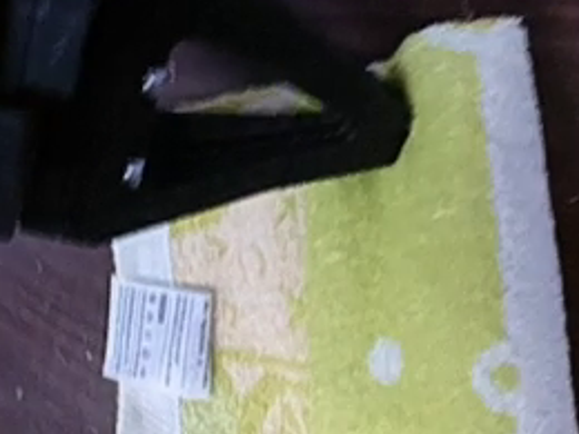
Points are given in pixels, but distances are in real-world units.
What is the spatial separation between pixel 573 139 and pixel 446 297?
5.0 cm

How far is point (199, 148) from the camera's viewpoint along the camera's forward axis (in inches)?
6.77

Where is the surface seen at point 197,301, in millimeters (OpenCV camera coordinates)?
(-26, 24, 210)

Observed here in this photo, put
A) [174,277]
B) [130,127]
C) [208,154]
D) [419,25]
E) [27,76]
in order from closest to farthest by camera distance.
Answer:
[27,76] < [130,127] < [208,154] < [419,25] < [174,277]

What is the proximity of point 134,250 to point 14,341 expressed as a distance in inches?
4.00

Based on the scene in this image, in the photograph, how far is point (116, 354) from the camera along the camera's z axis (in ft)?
0.716

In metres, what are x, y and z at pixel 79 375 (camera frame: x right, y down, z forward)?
(-0.076, 0.058, 0.264)

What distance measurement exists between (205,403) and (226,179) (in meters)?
0.076

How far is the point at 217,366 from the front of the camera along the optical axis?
20.9cm

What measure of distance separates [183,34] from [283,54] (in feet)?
0.074

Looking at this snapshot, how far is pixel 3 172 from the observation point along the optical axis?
0.120 meters

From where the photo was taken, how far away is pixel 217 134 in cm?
17.5

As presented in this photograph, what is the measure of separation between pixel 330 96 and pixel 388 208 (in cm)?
3.0

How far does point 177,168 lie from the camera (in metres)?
0.166

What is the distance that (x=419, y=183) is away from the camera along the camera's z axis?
0.167m

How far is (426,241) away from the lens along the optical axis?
6.45 inches

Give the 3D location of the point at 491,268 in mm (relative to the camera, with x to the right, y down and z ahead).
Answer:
(42, 11, 155)

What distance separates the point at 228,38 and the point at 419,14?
0.231 feet

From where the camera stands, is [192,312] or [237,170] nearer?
[237,170]

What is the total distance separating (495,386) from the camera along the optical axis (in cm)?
15.0

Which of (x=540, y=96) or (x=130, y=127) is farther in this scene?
(x=540, y=96)

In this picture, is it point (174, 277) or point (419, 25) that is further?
point (174, 277)

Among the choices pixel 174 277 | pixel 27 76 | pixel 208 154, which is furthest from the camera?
pixel 174 277
